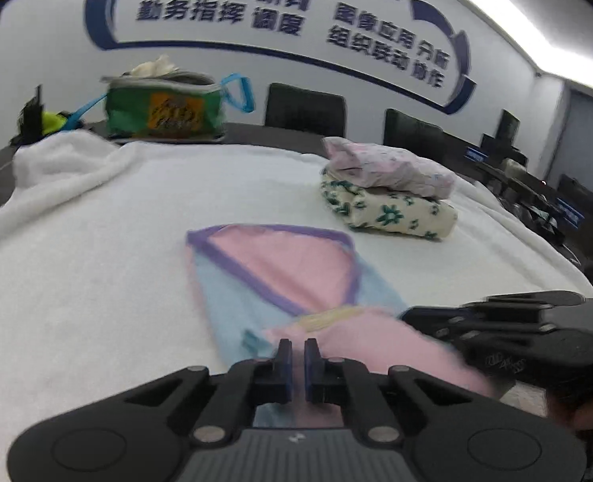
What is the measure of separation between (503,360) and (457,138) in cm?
341.5

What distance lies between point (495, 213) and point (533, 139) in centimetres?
435.9

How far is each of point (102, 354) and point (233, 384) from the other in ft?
0.359

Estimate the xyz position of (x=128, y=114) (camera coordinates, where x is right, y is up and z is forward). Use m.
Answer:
(-0.366, 0.292, 0.535)

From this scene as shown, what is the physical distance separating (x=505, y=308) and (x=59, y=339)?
298mm

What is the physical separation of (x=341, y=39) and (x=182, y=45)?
4.514 ft

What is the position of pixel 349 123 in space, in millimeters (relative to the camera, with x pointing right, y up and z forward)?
(507, 1154, 2705)

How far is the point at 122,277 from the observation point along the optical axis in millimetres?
196

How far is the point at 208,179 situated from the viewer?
1.322 feet

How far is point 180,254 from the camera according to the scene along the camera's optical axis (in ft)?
0.780

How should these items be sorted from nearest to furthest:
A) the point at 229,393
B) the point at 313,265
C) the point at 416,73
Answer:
1. the point at 229,393
2. the point at 313,265
3. the point at 416,73

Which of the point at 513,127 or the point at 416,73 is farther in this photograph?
the point at 513,127

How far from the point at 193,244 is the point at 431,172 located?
30.4cm

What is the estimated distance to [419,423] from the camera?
5.7cm

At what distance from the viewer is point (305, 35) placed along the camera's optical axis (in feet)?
7.047

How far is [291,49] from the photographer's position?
7.197 feet

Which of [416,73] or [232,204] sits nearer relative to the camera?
[232,204]

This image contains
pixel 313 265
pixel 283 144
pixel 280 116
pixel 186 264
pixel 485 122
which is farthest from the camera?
pixel 485 122

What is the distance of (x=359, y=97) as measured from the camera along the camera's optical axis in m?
2.590

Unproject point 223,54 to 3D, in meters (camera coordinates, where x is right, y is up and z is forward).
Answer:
(-0.594, 1.580, 2.066)

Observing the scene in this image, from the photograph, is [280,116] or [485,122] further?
[485,122]

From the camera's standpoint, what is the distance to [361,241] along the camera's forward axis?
0.330 metres

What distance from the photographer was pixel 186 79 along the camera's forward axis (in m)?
0.546
